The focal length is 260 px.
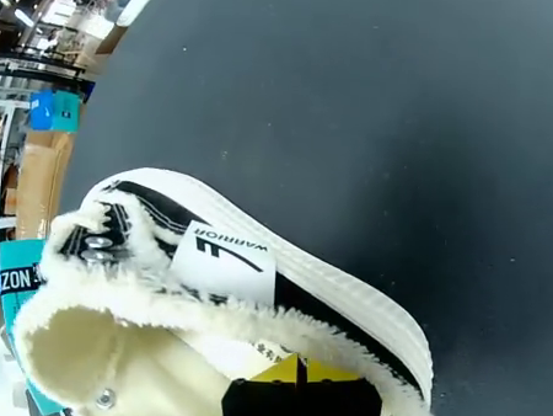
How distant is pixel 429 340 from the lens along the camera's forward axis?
0.301 feet

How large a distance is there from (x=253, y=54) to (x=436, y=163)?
13.0 centimetres

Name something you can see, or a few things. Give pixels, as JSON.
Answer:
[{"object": "labelled tongue", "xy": [225, 262]}]

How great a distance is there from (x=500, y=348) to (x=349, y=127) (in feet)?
0.43

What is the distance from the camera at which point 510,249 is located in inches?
3.06

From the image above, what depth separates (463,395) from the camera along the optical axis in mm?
77

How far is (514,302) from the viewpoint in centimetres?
7.3

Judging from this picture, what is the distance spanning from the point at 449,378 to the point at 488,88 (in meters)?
0.14

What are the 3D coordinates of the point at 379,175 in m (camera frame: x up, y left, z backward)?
(0.016, -0.046, -0.111)

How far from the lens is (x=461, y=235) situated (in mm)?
91

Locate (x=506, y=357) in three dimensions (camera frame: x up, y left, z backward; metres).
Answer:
(-0.065, -0.110, -0.069)

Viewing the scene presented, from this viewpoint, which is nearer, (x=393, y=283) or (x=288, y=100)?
(x=393, y=283)

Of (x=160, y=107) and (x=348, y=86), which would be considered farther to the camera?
(x=160, y=107)

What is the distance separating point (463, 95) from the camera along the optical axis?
0.09m

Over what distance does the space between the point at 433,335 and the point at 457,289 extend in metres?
0.02

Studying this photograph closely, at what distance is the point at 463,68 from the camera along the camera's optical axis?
9.1cm

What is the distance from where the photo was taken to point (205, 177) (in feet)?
0.53
